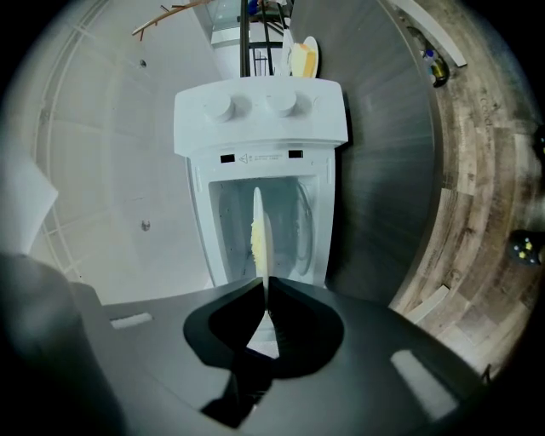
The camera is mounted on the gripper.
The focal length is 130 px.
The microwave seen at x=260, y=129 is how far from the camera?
14.7cm
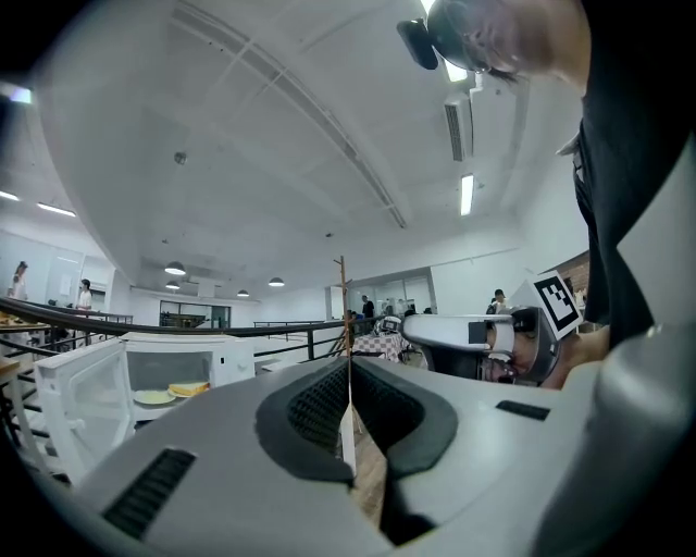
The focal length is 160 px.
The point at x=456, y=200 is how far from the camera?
332.9cm
